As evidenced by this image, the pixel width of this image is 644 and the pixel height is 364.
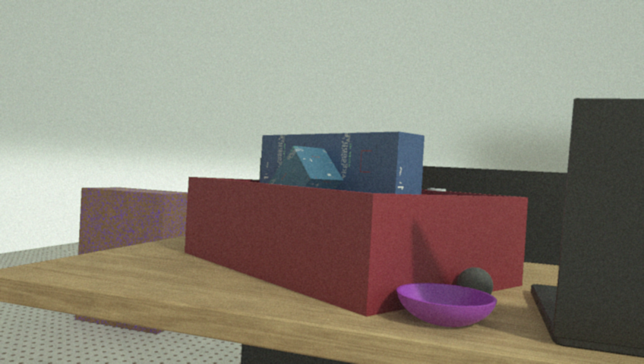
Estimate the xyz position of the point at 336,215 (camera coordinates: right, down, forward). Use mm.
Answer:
(15, 35, 532)

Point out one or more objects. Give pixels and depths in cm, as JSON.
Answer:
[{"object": "ball", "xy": [475, 280], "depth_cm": 56.1}, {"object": "bowl", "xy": [446, 297], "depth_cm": 53.5}]

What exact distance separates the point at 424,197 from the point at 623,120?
8.01 inches

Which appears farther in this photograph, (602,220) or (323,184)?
(323,184)

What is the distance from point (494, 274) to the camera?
0.64 m

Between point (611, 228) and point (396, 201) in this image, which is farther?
point (396, 201)

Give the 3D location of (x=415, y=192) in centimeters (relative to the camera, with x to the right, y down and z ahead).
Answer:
(12.0, 1.4, 65.6)

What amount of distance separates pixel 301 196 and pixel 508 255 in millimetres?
290

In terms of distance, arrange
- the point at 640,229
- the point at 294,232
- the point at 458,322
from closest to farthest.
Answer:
the point at 640,229
the point at 458,322
the point at 294,232

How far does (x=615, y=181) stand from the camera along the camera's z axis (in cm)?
40.6

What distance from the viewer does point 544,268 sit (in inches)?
33.45

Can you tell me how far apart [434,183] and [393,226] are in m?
0.70

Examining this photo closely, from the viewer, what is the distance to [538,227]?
44.06 inches

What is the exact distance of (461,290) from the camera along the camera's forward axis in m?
0.53

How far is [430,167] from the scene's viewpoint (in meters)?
1.19

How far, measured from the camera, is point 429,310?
1.506 feet

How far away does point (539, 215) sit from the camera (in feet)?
3.67

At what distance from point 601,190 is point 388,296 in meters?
0.22
